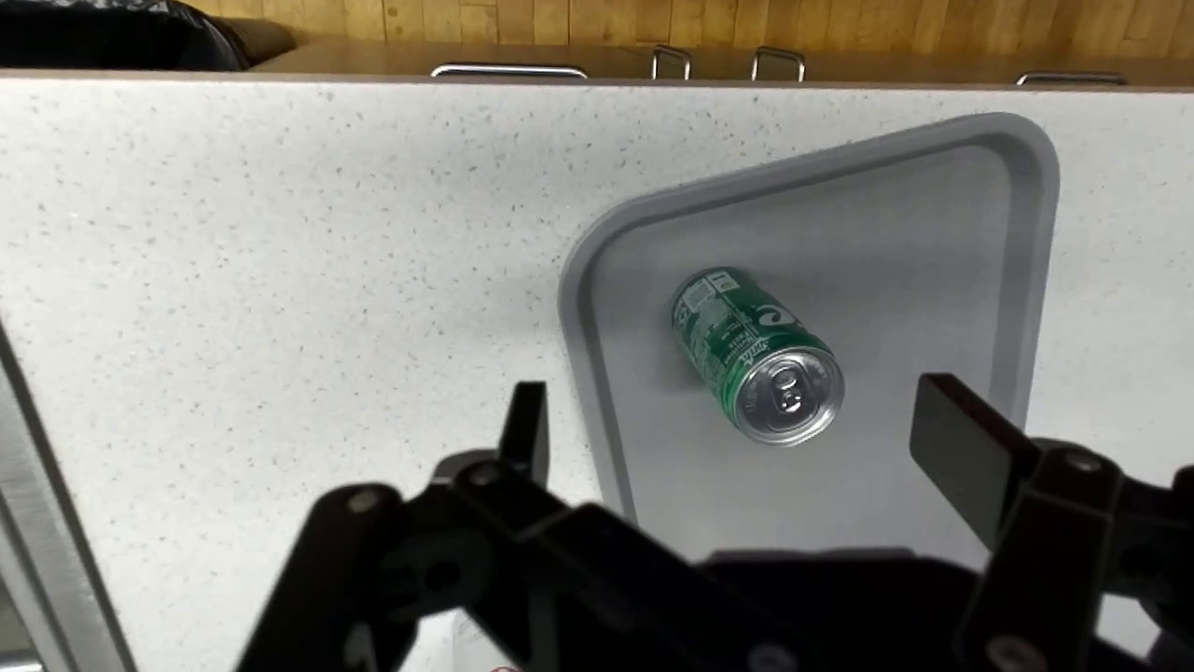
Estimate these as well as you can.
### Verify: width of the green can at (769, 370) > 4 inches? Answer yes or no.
No

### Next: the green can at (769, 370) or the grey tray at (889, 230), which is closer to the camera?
green can

